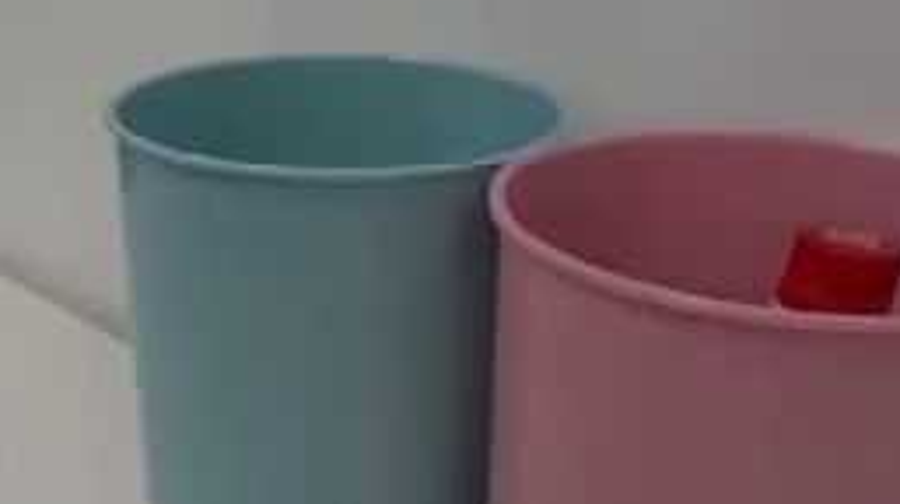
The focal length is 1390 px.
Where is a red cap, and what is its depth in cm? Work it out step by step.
Position in the image: (824, 267)
Endpoints: (788, 265), (896, 272)
Apparent size = √((896 - 788)² + (272 - 265)²) = 108 px
Real size ≈ 3.1 cm
Distance = focal length · real size / apparent size = 1390 · 3.1 / 108 = 39.9 cm
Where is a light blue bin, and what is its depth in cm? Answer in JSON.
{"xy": [309, 292], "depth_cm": 43.1}
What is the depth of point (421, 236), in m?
0.426
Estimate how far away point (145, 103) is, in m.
0.506
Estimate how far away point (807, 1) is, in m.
0.452
